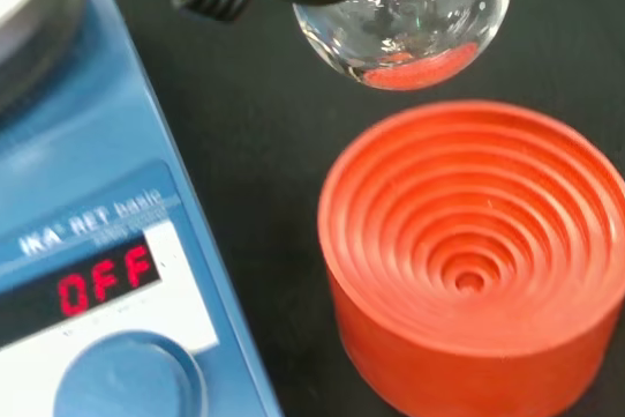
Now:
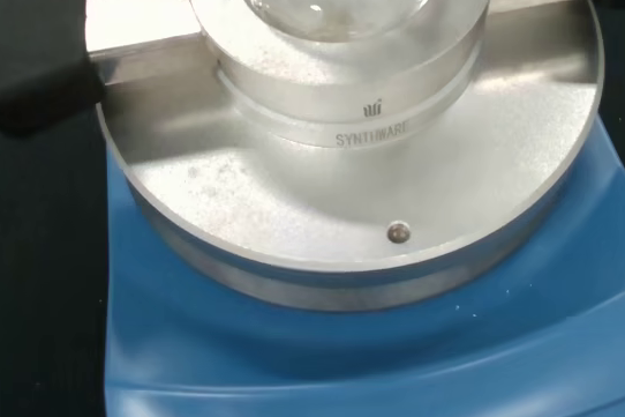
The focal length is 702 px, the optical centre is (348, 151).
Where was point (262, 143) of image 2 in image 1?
out of view
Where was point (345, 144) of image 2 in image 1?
out of view
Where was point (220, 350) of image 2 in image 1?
out of view
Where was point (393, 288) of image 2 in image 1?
out of view
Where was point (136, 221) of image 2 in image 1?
out of view
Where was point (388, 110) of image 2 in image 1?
out of view
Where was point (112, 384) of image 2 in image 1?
out of view
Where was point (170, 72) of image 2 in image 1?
out of view
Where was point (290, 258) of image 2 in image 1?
out of view
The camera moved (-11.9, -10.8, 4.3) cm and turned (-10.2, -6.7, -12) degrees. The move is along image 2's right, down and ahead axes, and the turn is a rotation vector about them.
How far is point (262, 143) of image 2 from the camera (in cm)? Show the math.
Match in image 1: out of view, so can't triangulate
Estimated depth: about 18.5 cm
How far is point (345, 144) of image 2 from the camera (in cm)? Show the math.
Match in image 1: out of view, so can't triangulate
Estimated depth: about 18.3 cm
